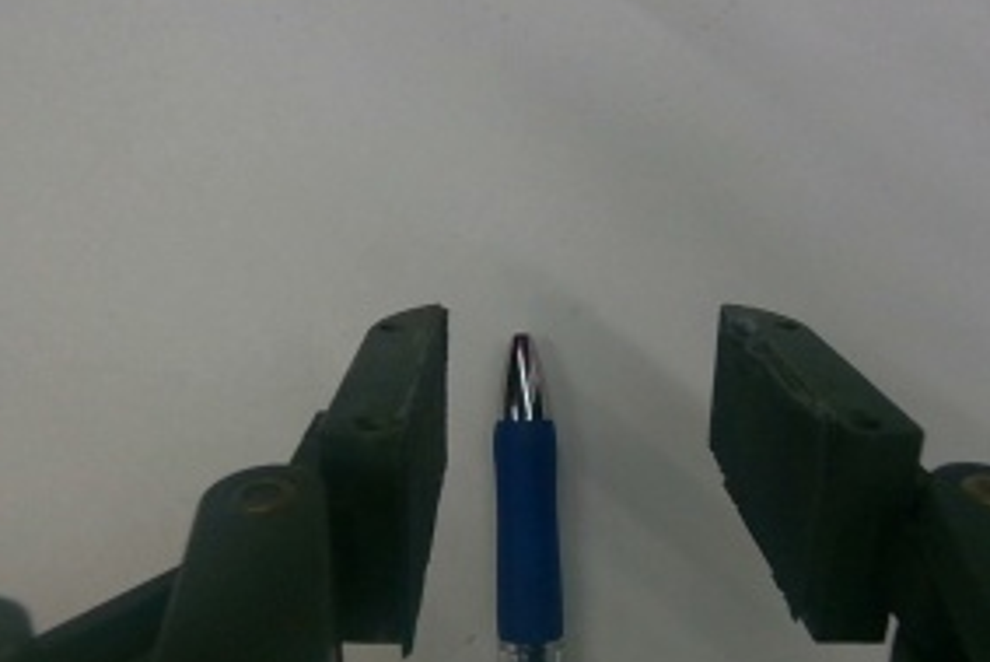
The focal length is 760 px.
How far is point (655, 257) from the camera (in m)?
0.148
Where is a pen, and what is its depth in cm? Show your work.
Pixel: (533, 628)
Opposite edges: (499, 538), (559, 537)
Span in the image = sqrt((559 - 499)^2 + (538 - 537)^2) = 60 px
Real span ≈ 1.1 cm
Distance = focal length * real span / span in the image = 760 * 1.1 / 60 = 13.9 cm
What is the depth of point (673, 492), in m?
0.142
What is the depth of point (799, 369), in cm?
8.3
